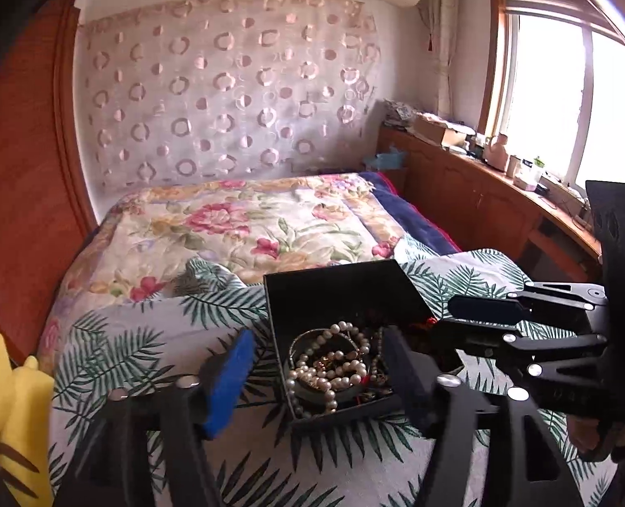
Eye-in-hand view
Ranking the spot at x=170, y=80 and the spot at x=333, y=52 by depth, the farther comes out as the spot at x=333, y=52.
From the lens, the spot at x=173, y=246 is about 31.0 inches away.
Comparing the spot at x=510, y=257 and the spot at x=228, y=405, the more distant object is the spot at x=510, y=257.
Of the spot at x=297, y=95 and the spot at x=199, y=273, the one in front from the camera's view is the spot at x=199, y=273.
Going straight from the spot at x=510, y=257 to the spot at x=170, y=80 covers 94.2 inches.
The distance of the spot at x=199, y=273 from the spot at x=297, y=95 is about 63.9 inches.
